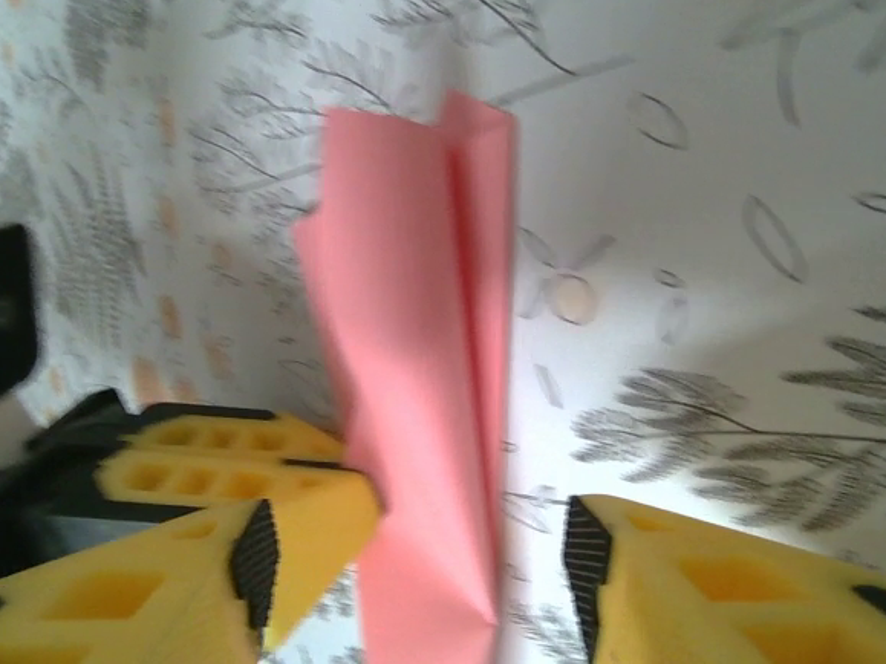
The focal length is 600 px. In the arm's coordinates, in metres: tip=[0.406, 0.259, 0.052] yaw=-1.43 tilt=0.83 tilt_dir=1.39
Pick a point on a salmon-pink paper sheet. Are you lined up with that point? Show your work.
Salmon-pink paper sheet: at (404, 247)
Where the gripper would land if it went straight down: (556, 446)
Offset right in the picture ≈ -0.025 m
Offset up in the picture ≈ 0.040 m
Picture right, in the arm's axes = (cos(yaw), sin(yaw)) = (cos(-1.43), sin(-1.43)) = (0.140, -0.990)
Picture up, in the arm's axes = (-sin(yaw), cos(yaw)) = (0.990, 0.140)
Move = offset right * picture right + offset up * picture up = -0.025 * (0.140, -0.990) + 0.040 * (0.990, 0.140) = (0.036, 0.030) m
Goal = tip + move = (0.406, 0.259) + (0.036, 0.030) = (0.442, 0.289) m
Distance to move = sqrt(0.036^2 + 0.030^2) = 0.047 m
Lined up (within 0.02 m)? 0.047 >= 0.02, so no
